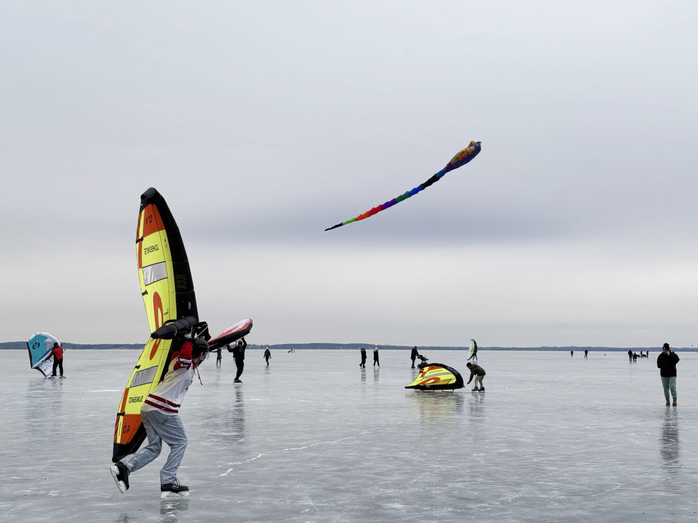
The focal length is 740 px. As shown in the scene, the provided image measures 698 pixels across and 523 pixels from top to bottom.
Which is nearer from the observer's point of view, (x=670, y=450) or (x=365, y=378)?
(x=670, y=450)

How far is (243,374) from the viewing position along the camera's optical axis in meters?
42.4

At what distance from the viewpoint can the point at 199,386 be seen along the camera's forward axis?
2861 centimetres

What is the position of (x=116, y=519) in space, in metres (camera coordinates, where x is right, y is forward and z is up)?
(-2.33, 7.25, -2.60)

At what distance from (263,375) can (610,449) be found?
104 ft

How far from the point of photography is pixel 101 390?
2746cm

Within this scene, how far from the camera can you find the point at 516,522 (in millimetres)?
7158

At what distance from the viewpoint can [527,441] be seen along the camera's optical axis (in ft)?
43.3

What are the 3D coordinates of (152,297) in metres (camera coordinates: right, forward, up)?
(-2.48, 9.23, -0.47)

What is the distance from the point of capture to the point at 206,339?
28.5ft

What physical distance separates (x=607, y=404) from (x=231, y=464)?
15.1 meters

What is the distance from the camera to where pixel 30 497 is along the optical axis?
8233 mm

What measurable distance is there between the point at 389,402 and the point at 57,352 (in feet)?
71.2

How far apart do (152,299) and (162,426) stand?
1.71 m

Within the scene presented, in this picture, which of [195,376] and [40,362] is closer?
[195,376]

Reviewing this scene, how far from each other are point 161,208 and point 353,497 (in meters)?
4.25

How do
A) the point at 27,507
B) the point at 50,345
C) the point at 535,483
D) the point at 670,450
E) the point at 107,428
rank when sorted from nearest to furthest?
the point at 27,507
the point at 535,483
the point at 670,450
the point at 107,428
the point at 50,345

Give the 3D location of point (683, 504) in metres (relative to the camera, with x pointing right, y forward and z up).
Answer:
(3.63, 8.02, -2.66)

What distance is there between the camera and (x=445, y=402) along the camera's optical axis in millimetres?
21993

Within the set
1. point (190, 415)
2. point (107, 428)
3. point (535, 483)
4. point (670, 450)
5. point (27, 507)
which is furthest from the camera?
point (190, 415)

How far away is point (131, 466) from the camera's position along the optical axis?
818 centimetres

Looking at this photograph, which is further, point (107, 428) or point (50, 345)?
point (50, 345)

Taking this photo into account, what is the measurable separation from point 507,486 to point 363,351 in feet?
145
